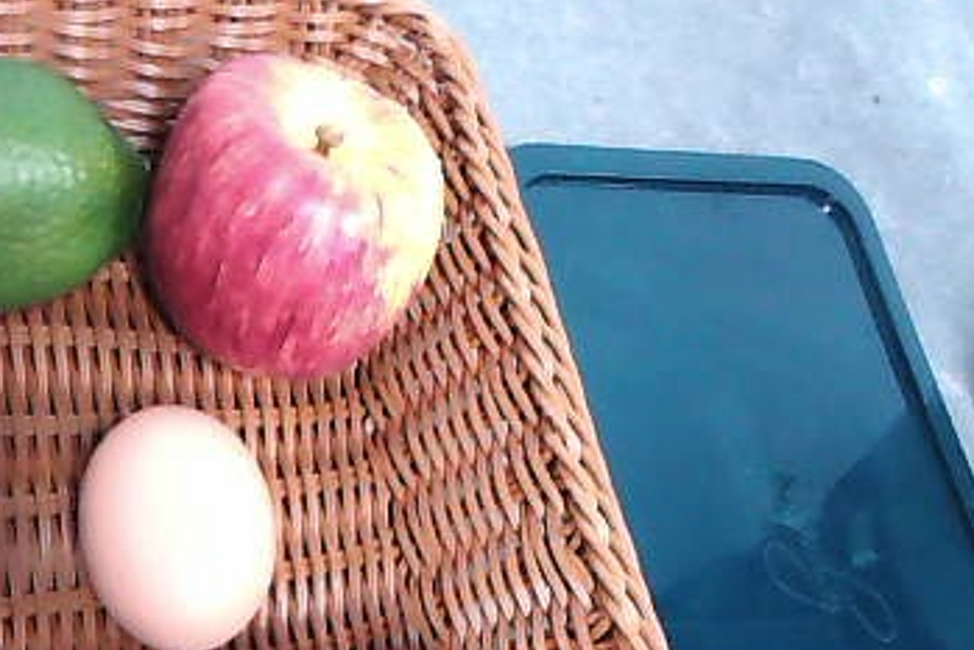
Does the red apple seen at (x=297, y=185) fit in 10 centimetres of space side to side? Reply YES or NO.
YES
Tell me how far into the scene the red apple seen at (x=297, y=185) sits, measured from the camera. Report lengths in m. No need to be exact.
0.29 metres from the camera.
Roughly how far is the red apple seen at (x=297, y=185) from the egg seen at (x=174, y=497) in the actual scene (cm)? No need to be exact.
Estimated: 8 centimetres.
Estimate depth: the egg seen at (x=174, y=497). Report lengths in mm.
279 millimetres from the camera.
